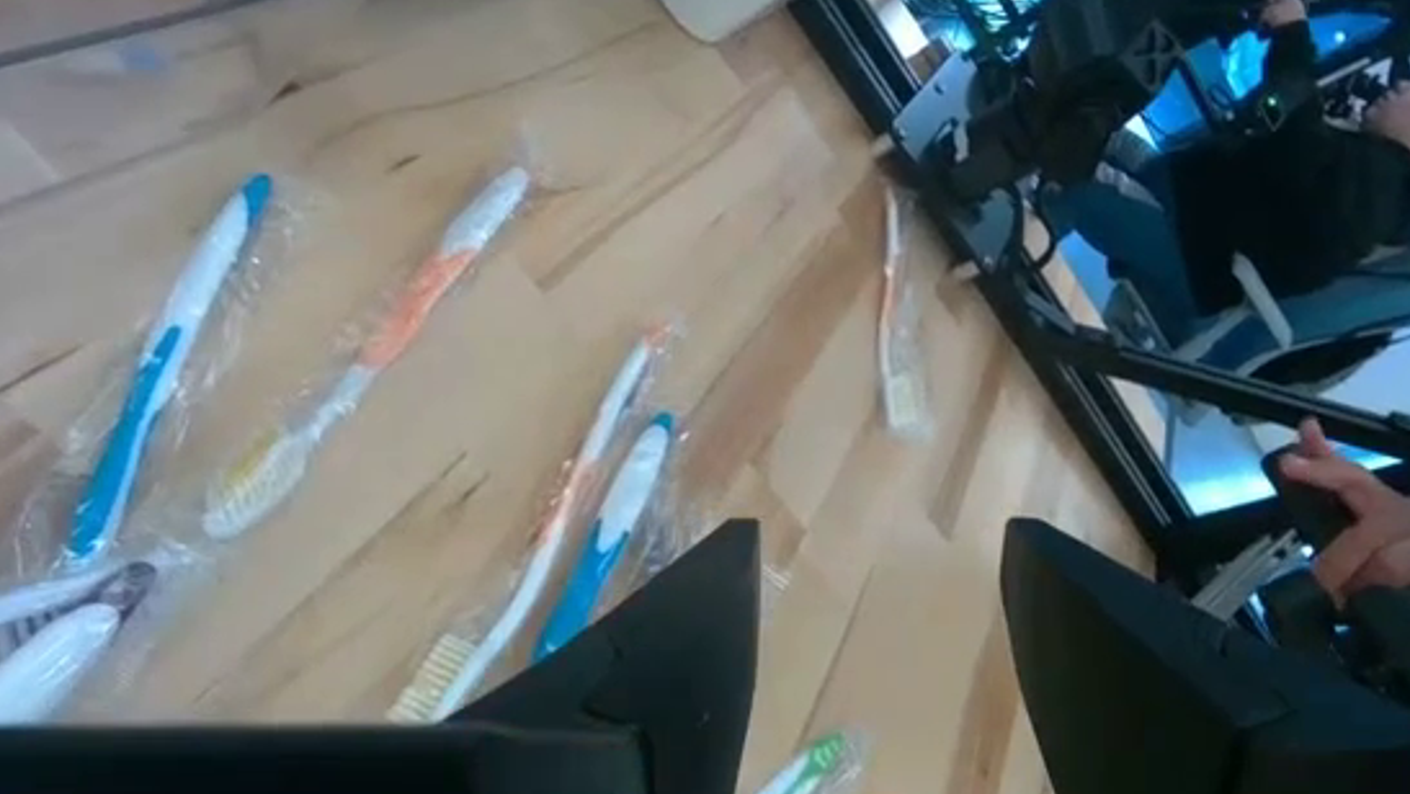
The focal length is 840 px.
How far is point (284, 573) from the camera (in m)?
0.22
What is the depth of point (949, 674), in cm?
43.3
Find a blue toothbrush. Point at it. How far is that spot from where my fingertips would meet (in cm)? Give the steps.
Where the fingertips would meet: pixel (897, 543), depth ~ 11.0 cm
Blue toothbrush: pixel (163, 354), depth ~ 21.4 cm
Ahead = object depth - fingertip depth = 21.4 - 11.0 = 10.4 cm
Right of the fingertips ~ -18.0 cm
Down from the fingertips ~ -3.0 cm
Distance = sqrt(ahead**2 + right**2 + down**2) = sqrt(10.4**2 + (-18.0)**2 + (-3.0)**2) = 21.0 cm
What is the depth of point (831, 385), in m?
0.44
